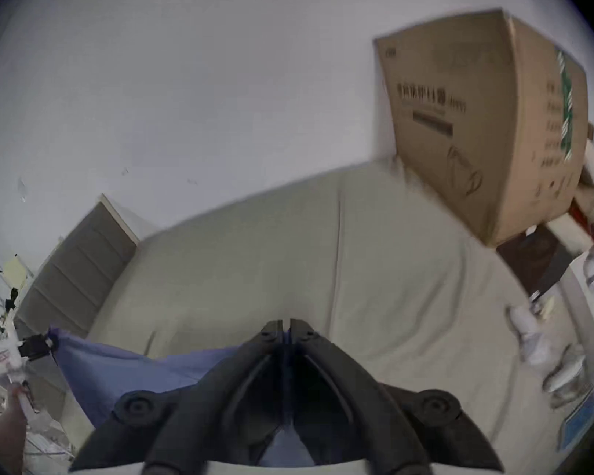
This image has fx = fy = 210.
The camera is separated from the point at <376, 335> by 33cm.
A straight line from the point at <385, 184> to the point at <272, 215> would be 41cm long.
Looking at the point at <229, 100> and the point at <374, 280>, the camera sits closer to the point at <374, 280>.
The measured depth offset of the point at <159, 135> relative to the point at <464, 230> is 28cm.
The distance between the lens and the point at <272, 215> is 74cm.
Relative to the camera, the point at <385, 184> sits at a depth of 67cm.
